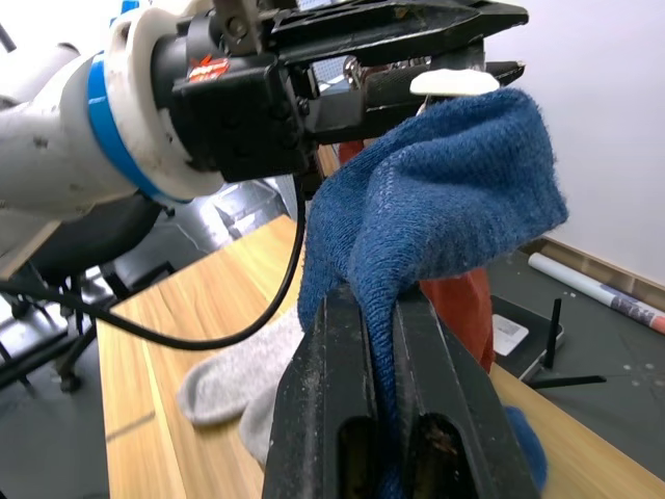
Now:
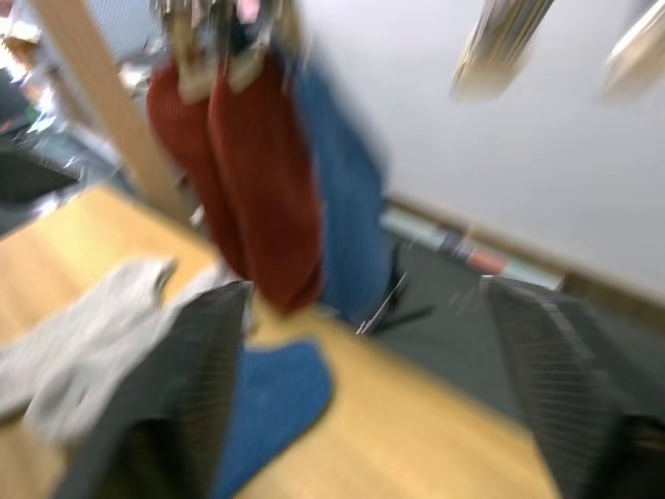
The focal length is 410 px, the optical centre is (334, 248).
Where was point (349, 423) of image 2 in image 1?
out of view
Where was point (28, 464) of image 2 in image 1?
[237, 470]
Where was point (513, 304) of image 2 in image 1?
on the gripper
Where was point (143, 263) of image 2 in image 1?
hidden
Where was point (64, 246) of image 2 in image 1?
[257, 268]
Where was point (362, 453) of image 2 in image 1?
out of view
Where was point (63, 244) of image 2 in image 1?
[256, 266]
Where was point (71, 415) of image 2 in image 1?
hidden
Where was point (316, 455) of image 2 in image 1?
out of view
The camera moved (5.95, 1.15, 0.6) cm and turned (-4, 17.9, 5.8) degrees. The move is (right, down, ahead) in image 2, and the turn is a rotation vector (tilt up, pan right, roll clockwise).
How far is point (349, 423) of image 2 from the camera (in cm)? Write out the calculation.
Match in image 1: out of view, so can't triangulate
Depth ≈ 28.5 cm
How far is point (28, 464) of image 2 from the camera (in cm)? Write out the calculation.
Match in image 1: (237, 470)
Lens distortion: small
With the camera's turn undone = (237, 470) rotated by (4, -17.9, -5.8) degrees = (118, 475)
Parallax in x = 118 - 28 = 90 px
Pixels from centre = 118 - 334 = -216 px
Depth = (focal length * move right - pixels from centre * move ahead) / parallax = (410 * 5.95 - (-216) * 0.6) / 90 = (2439.5 - (-129.6)) / 90 = 2569.1 / 90 = 28.5 cm
